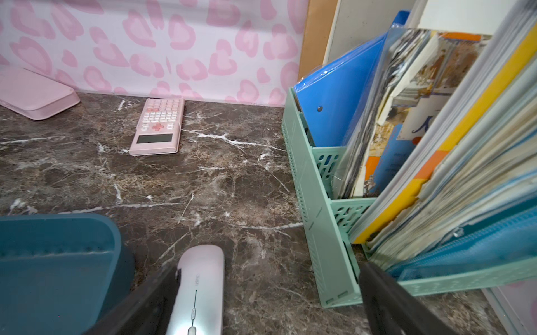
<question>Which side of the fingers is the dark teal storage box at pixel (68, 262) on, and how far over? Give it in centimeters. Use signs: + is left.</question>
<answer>+24.6</answer>
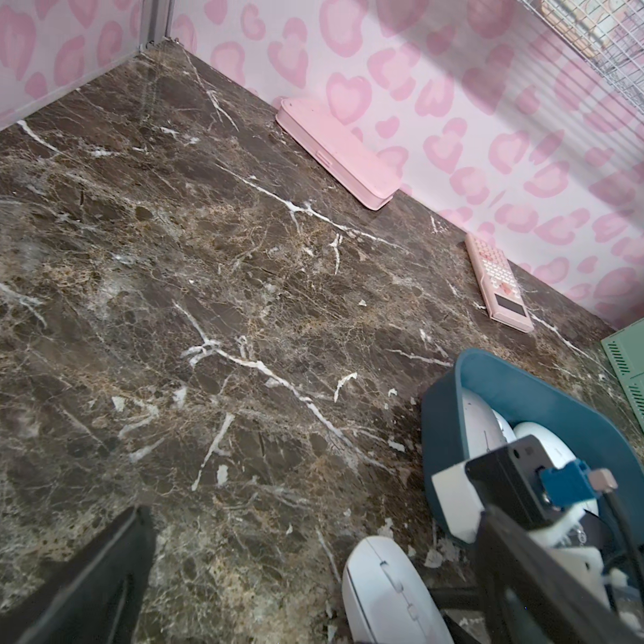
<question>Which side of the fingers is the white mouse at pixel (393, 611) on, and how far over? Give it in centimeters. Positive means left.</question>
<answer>-4.8</answer>
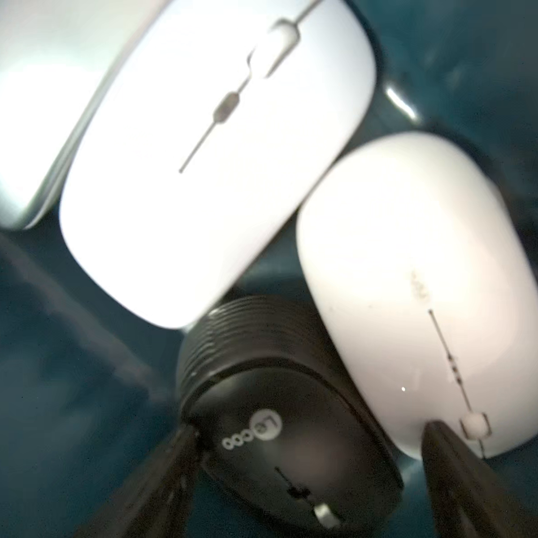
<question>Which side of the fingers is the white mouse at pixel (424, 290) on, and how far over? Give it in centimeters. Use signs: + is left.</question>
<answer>-3.1</answer>
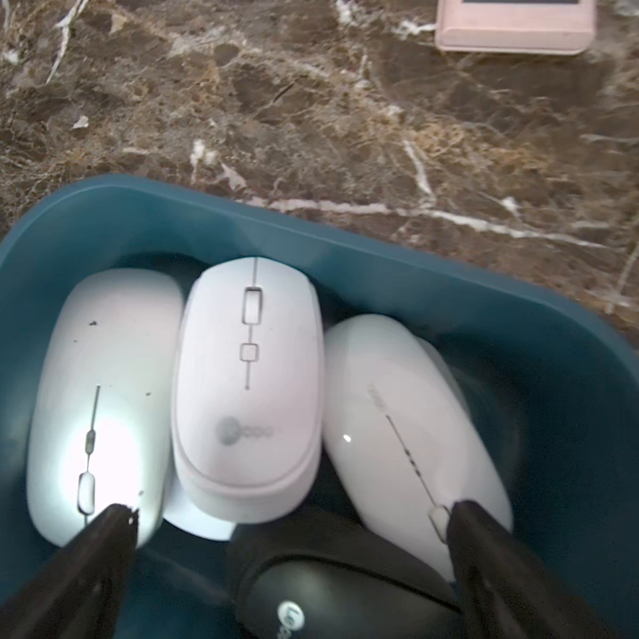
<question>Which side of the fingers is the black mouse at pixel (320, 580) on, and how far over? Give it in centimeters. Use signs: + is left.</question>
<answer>-1.1</answer>
